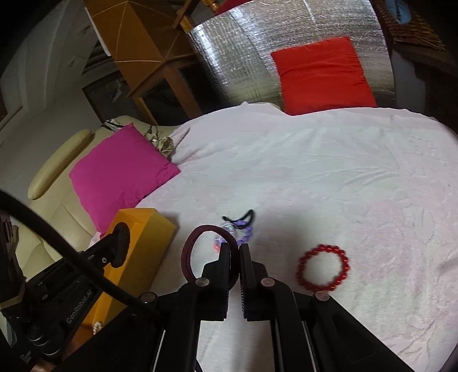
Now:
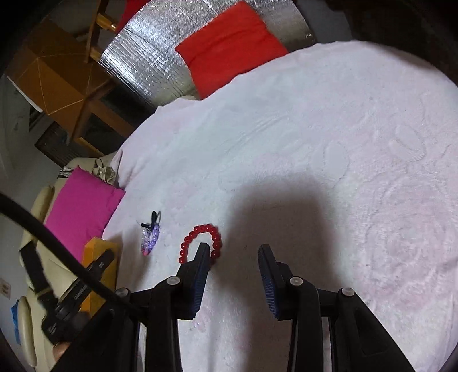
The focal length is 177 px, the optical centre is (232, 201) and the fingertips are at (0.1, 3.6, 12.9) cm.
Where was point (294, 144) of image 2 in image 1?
[405, 201]
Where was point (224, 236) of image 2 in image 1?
[351, 261]
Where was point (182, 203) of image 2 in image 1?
[294, 214]
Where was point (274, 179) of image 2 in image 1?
[392, 225]
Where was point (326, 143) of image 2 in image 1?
[423, 210]
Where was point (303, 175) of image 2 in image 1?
[410, 229]
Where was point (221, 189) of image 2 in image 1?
[345, 216]
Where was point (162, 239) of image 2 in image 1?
[261, 244]
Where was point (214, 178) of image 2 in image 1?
[336, 203]
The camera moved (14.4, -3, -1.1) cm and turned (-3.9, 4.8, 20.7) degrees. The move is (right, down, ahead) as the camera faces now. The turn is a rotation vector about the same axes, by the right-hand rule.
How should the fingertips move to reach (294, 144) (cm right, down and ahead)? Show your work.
In image 1: (405, 201)
Lens distortion: too large to triangulate
Depth ≈ 18.6 cm
Right of the camera ≈ 7.2 cm
Down from the camera ≈ -6.6 cm
Offset = (right, down, depth) - fingertips = (7.2, -6.6, 18.6) - (0.1, 3.6, 12.9) = (7.1, -10.2, 5.7) cm
Between the fingers? no
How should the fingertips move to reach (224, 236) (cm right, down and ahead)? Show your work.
In image 1: (351, 261)
Lens distortion: too large to triangulate
Depth ≈ 18.5 cm
Right of the camera = (x - centre x) · depth / focal length = (224 - 232) · 18.5 / 177 = -0.8 cm
Down from the camera = (y - centre y) · depth / focal length = (236 - 201) · 18.5 / 177 = 3.7 cm
Offset = (right, down, depth) - fingertips = (-0.8, 3.7, 18.5) - (0.1, 3.6, 12.9) = (-0.9, 0.1, 5.6) cm
Between the fingers? no
